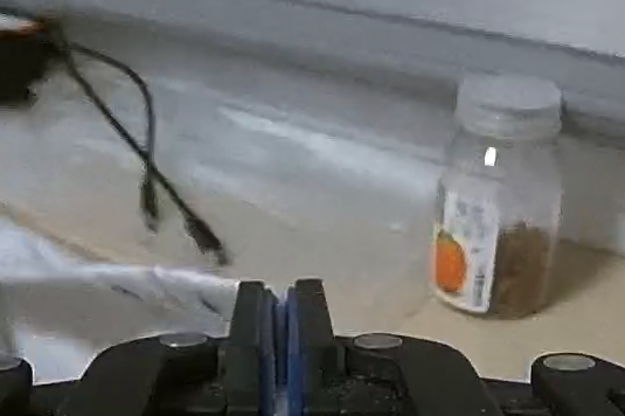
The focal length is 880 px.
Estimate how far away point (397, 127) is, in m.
0.403
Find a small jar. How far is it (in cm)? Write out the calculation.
Pixel: (497, 194)
Edge pixels: (486, 315), (514, 75)
Apparent size = √((514 − 486)² + (315 − 75)²) = 242 px
True size ≈ 8.6 cm
Distance from the camera = focal length × true size / apparent size = 880 × 8.6 / 242 = 31.3 cm
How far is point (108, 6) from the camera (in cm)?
44.6
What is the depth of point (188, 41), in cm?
44.7
